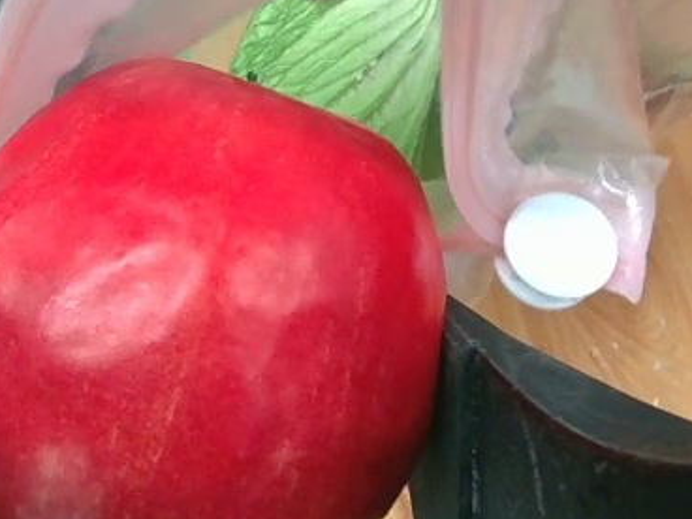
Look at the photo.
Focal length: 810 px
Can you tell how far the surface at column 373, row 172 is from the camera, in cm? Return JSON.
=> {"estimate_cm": 10.6}
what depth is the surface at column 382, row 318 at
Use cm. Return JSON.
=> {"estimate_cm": 10.0}
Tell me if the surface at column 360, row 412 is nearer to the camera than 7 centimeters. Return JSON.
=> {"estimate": false}
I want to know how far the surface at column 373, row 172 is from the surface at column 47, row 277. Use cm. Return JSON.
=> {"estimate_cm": 4.3}
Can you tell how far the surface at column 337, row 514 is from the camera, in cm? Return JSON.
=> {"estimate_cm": 10.0}
